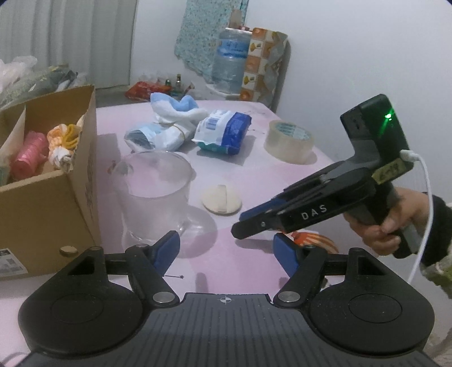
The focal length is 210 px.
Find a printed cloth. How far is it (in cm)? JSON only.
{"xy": [63, 144], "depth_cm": 25.2}
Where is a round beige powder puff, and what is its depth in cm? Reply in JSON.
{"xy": [222, 200], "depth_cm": 28.2}
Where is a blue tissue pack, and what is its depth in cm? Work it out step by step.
Position in the image: (223, 131)
Edges: (199, 122), (243, 139)
Size in the image = √((243 - 199)² + (139 - 122)²) = 47 px
Physical size ≈ 8.0 cm
Depth = focal length · physical size / size in the image = 210 · 8.0 / 47 = 35.7 cm
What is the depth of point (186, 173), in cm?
19.7
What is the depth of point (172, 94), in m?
2.052
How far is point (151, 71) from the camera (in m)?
2.246
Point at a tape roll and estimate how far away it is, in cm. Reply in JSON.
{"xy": [288, 141], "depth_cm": 37.1}
